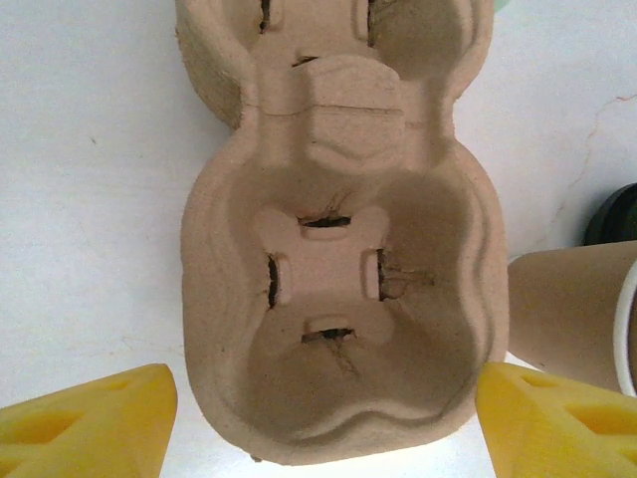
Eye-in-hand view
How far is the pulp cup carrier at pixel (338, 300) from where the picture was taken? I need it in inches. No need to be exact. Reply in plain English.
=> The camera is separated from the pulp cup carrier at pixel (338, 300) by 6in.
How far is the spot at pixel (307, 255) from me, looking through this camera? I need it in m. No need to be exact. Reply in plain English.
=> Relative to the camera, the spot at pixel (307, 255) sits at a depth of 0.16m.
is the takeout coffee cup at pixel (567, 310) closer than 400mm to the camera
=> Yes
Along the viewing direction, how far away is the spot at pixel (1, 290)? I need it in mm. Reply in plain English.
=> The camera is separated from the spot at pixel (1, 290) by 164mm.
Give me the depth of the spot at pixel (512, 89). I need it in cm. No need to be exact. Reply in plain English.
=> In this image, the depth of the spot at pixel (512, 89) is roughly 25cm.
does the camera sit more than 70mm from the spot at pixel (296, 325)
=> Yes
